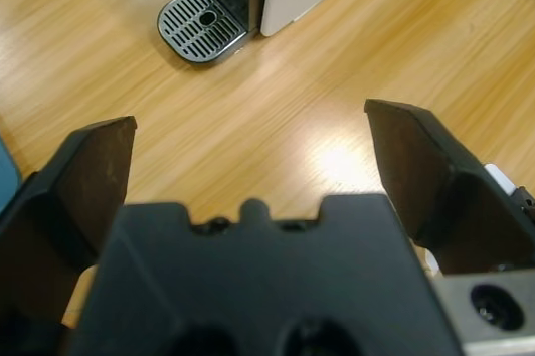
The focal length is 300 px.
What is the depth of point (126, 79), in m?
0.334
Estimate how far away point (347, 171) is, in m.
0.327
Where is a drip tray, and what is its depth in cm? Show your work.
Location: (198, 28)
Edge pixels: (173, 0), (222, 54)
Size in the image = sqrt((222 - 173)^2 + (54 - 0)^2) = 73 px
Real size: about 8.3 cm
Depth = focal length * real size / size in the image = 300 * 8.3 / 73 = 34.1 cm
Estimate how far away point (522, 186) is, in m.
0.325
